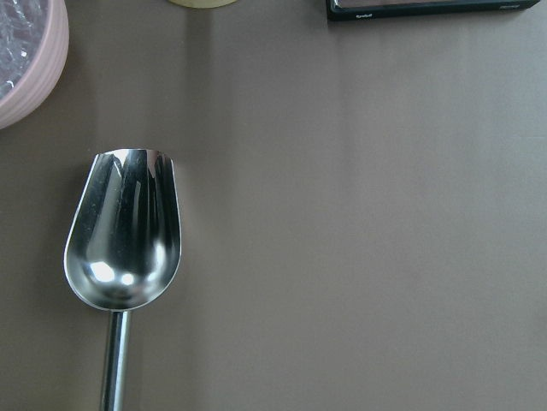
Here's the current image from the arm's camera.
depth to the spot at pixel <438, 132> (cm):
40.0
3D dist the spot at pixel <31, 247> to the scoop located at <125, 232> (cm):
9.8
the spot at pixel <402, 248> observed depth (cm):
39.3
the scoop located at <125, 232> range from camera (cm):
35.6
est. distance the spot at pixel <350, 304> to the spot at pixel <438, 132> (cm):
19.4
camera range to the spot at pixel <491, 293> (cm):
39.6
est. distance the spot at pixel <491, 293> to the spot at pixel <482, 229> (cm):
6.4
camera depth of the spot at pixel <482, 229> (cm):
39.8
